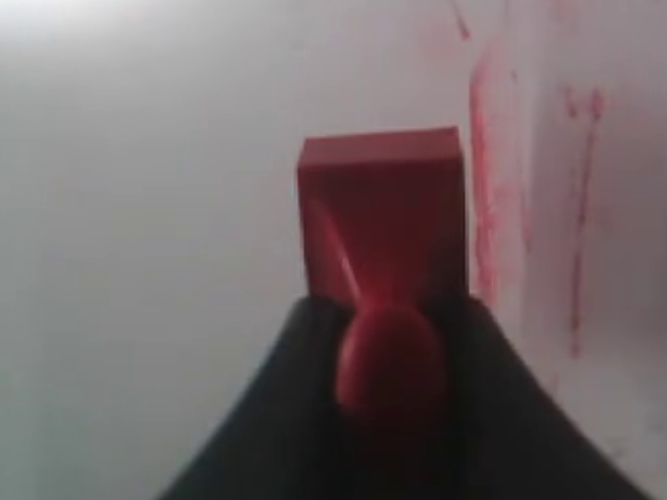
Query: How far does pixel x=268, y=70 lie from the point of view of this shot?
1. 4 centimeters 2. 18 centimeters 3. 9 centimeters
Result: 2
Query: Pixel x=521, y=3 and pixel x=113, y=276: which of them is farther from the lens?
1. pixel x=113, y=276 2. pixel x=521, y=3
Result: 1
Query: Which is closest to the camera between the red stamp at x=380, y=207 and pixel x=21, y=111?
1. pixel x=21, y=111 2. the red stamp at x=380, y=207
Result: 2
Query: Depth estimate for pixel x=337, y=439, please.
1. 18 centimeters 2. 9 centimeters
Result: 2
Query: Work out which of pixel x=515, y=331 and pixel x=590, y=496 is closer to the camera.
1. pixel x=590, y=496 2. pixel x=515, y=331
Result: 1
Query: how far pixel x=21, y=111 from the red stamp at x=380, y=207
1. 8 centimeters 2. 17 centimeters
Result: 2
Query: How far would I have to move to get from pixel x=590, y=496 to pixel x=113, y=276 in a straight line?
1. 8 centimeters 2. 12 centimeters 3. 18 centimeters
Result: 3
